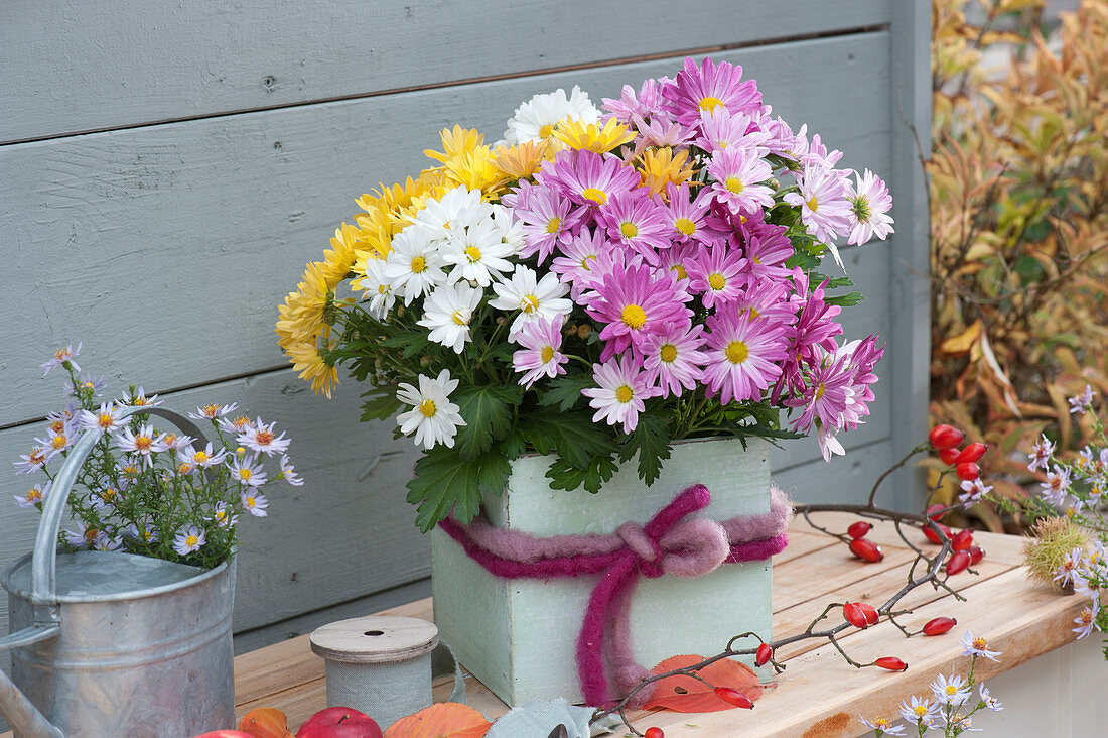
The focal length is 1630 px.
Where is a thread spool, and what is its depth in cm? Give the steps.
Position in the image: (378, 664)
Edge pixels: (311, 648), (430, 678)
Apparent size = √((430 - 311)² + (678 - 648)²) = 123 px
Actual size ≈ 6.4 cm
Depth = focal length · actual size / apparent size = 1630 · 6.4 / 123 = 84.8 cm
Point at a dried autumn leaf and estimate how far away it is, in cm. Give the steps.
Position in the image: (698, 690)
Edge pixels: (655, 690), (757, 681)
Apparent size = √((757 - 655)² + (690 - 681)²) = 102 px
Actual size ≈ 5.7 cm
Depth = focal length · actual size / apparent size = 1630 · 5.7 / 102 = 91.1 cm
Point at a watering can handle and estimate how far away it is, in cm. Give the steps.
Position in the image: (62, 497)
Edge pixels: (31, 599), (146, 406)
Apparent size = √((146 - 31)² + (599 - 406)²) = 225 px
Actual size ≈ 10.8 cm
Depth = focal length · actual size / apparent size = 1630 · 10.8 / 225 = 78.2 cm
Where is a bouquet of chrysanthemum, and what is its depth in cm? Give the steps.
Position in the image: (596, 289)
Edge pixels: (290, 356), (888, 228)
Apparent size = √((888 - 290)² + (356 - 228)²) = 612 px
Actual size ≈ 32.1 cm
Depth = focal length · actual size / apparent size = 1630 · 32.1 / 612 = 85.5 cm
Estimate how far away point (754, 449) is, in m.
0.90
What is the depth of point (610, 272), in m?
0.82
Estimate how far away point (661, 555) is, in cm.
88.3
